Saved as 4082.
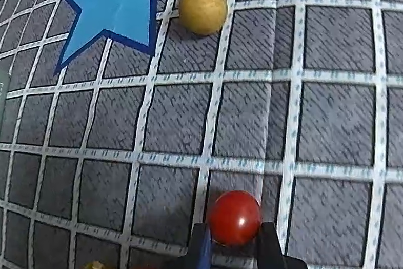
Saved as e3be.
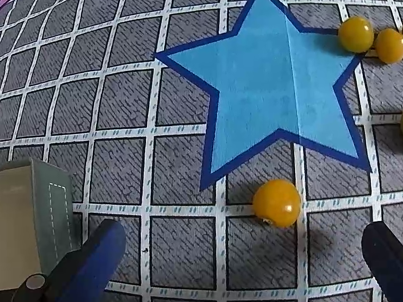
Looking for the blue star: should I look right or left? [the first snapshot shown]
left

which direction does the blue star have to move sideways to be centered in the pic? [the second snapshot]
left

